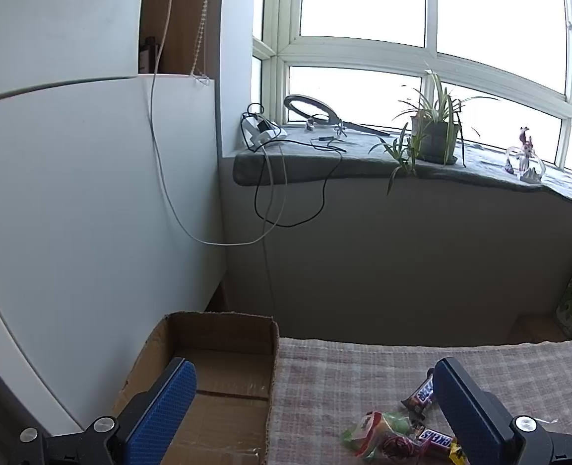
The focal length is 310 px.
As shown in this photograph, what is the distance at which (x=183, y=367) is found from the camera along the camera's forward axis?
0.101 metres

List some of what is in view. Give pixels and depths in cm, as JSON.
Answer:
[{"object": "open brown cardboard box", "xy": [216, 422], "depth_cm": 30.5}]

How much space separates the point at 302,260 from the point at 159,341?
0.484m

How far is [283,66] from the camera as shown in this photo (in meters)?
1.287

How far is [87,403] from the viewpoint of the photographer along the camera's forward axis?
27.9 centimetres

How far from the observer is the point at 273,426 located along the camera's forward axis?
1.001 ft

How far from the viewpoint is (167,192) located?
51.9 cm

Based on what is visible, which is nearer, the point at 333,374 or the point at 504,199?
the point at 333,374

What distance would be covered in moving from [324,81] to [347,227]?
0.926m

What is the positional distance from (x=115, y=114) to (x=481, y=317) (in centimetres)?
105.4

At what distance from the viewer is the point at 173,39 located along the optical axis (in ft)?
1.980

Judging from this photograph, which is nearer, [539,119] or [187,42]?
[187,42]

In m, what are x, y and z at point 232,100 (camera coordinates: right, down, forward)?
(-0.149, -0.362, 0.773)

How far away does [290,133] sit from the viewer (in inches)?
44.38

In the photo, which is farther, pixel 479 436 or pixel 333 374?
pixel 333 374

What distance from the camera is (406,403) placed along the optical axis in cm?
31.1

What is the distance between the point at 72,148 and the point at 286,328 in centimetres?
77.0

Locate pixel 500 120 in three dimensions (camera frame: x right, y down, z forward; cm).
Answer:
(108.2, -63.1, 122.6)
